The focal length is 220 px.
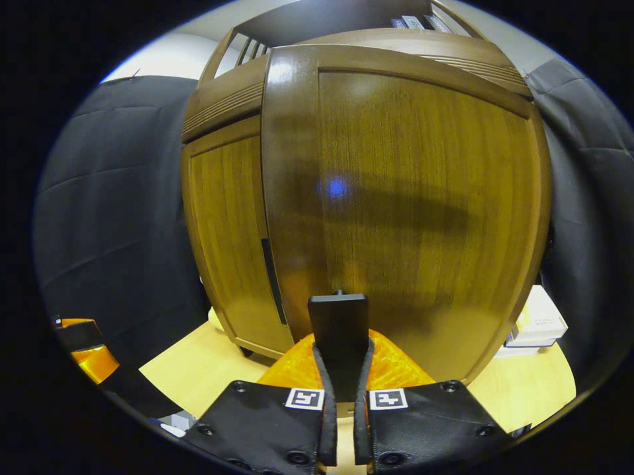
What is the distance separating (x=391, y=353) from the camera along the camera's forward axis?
9.2cm

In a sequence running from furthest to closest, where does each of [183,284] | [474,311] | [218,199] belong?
[183,284] > [218,199] > [474,311]

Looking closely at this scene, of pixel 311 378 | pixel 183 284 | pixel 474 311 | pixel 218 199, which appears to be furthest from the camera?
pixel 183 284

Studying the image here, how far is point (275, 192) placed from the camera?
0.13m

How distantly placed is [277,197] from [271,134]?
4.7 cm

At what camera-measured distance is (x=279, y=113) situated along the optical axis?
0.11m

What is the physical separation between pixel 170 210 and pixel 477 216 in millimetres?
952

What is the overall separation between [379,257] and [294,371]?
87 mm

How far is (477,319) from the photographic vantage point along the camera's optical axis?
0.362 ft

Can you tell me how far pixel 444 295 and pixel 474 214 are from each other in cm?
6.1

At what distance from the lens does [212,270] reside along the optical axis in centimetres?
26.4

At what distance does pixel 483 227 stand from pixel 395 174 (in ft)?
0.20

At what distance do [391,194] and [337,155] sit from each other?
0.04m

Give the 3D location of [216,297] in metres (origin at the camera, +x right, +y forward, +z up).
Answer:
(-0.157, 0.286, -0.101)

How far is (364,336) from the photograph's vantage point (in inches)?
4.05

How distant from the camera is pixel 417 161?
3.74 inches

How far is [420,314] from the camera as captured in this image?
4.86 inches

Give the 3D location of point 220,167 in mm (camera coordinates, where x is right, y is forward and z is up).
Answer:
(-105, 197, 83)

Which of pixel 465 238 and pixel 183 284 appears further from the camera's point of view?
pixel 183 284

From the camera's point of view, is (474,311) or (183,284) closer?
(474,311)

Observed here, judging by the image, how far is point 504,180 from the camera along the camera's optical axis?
0.08 metres

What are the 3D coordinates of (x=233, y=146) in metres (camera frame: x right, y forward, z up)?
(-0.086, 0.181, 0.101)
